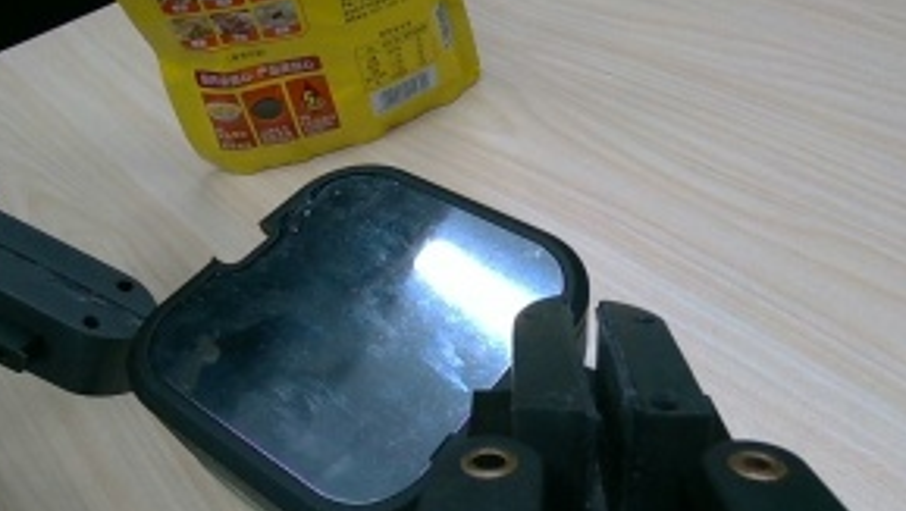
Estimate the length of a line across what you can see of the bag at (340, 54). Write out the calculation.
Real size ≈ 13.4 cm
Endpoints: (158, 54), (474, 54)
Size in the image = 474 − 158 = 316 px
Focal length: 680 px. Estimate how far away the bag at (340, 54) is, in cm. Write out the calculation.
Depth = focal length × real size / size in the image = 680 × 13.4 / 316 = 28.8 cm
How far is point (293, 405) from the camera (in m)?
0.121
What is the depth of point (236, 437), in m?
0.117
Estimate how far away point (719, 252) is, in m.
0.255
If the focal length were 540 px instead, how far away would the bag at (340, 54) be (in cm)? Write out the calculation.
Depth = focal length × real size / size in the image = 540 × 13.4 / 316 = 22.9 cm
